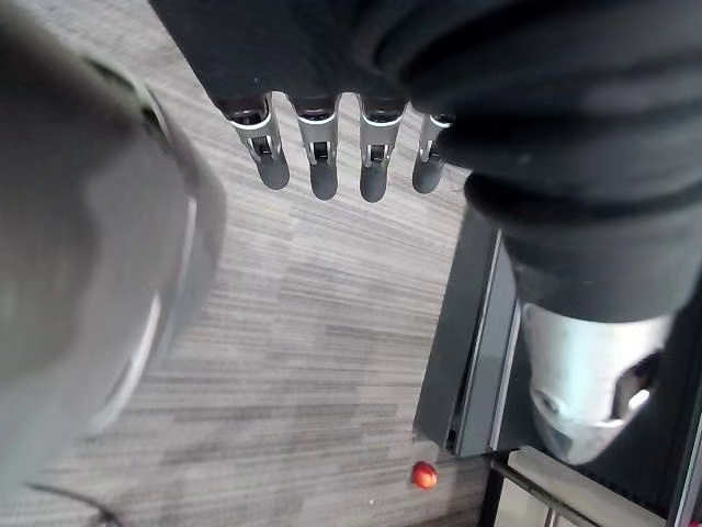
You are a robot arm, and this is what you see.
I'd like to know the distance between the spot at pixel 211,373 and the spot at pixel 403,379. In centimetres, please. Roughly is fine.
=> 48 centimetres
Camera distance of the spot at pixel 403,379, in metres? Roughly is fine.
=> 0.89 metres
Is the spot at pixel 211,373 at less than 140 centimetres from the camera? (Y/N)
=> Y
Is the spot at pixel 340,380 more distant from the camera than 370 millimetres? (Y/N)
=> Y
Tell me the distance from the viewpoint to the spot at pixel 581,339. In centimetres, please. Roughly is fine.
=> 8 centimetres
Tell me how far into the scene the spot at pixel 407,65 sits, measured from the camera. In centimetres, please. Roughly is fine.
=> 6 centimetres
